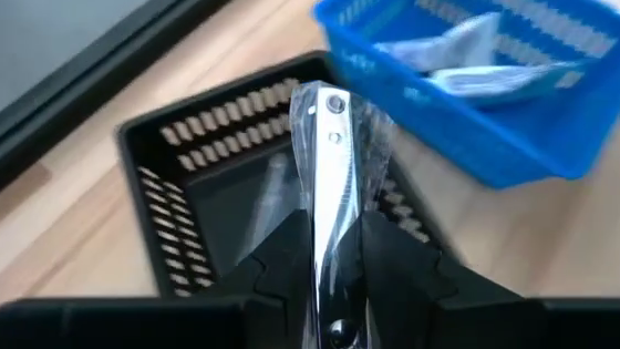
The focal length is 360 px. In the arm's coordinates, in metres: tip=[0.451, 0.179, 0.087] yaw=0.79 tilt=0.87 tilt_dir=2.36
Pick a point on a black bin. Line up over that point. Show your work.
Black bin: pixel (184, 158)
Spot straight below the gripper: (336, 230)
Offset right in the picture ≈ -0.077 m
Offset up in the picture ≈ 0.065 m
Picture right, in the arm's axes = (cos(yaw), sin(yaw)) = (cos(0.79), sin(0.79)) = (0.704, 0.710)
Picture up, in the arm's axes = (-sin(yaw), cos(yaw)) = (-0.710, 0.704)
Move = offset right · picture right + offset up · picture up = -0.077 · (0.704, 0.710) + 0.065 · (-0.710, 0.704) = (-0.100, -0.009) m
New position = tip + move = (0.451, 0.179) + (-0.100, -0.009) = (0.351, 0.170) m
Length of the move = √((-0.100)² + (-0.009)²) = 0.100 m
Lined up to begin with (within 0.02 m)? 0.100 ≥ 0.02, so no
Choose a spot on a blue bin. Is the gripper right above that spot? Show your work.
Blue bin: pixel (477, 98)
Spot straight below the gripper: (336, 230)
Offset right in the picture ≈ 0.091 m
Offset up in the picture ≈ 0.100 m
Picture right, in the arm's axes = (cos(yaw), sin(yaw)) = (cos(0.79), sin(0.79)) = (0.704, 0.710)
Picture up, in the arm's axes = (-sin(yaw), cos(yaw)) = (-0.710, 0.704)
Move = offset right · picture right + offset up · picture up = 0.091 · (0.704, 0.710) + 0.100 · (-0.710, 0.704) = (-0.007, 0.135) m
New position = tip + move = (0.451, 0.179) + (-0.007, 0.135) = (0.444, 0.314) m
Length of the move = √((-0.007)² + 0.135²) = 0.135 m
Lined up (within 0.02 m)? 0.135 ≥ 0.02, so no
